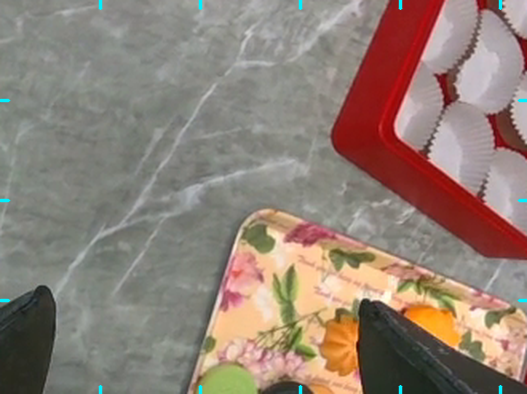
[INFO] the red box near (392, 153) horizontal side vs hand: Right
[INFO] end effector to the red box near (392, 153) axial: 22.5 centimetres
